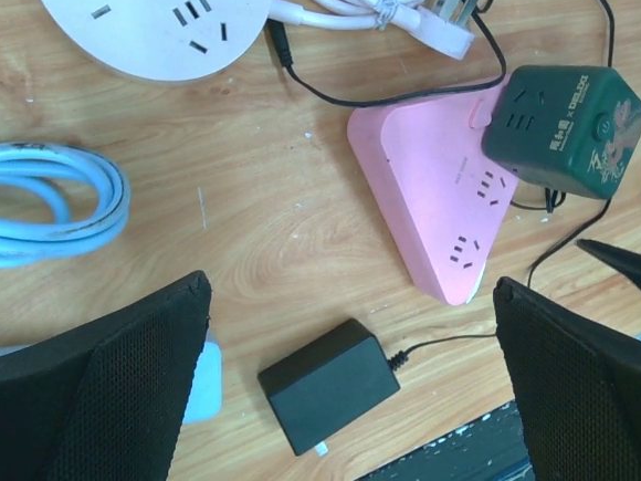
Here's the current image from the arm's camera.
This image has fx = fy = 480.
To head to the green charger, should the black adapter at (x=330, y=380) move down or up in the image?
up
Pretend the robot grabs the black adapter and brings it to the green charger. Does the gripper carry it left or right in the frame?
right
